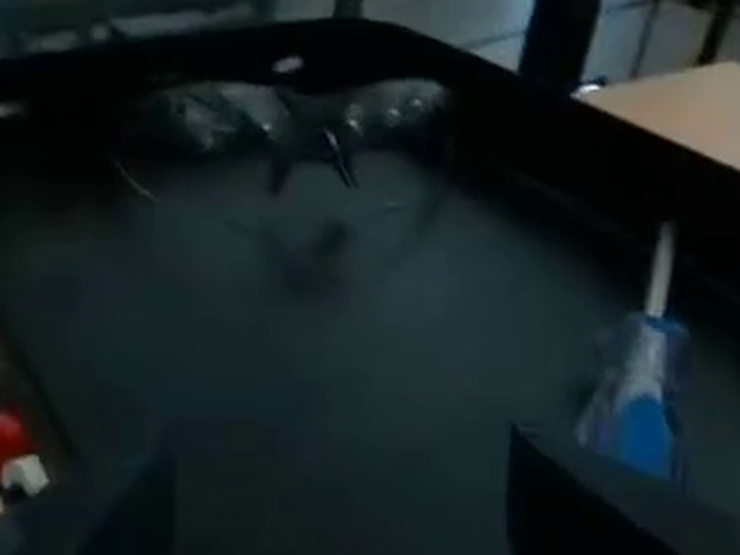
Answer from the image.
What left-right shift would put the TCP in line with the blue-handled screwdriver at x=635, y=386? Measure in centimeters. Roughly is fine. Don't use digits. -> Right: eight centimetres
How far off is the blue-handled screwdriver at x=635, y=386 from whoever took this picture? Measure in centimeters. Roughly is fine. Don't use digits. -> Eighteen centimetres
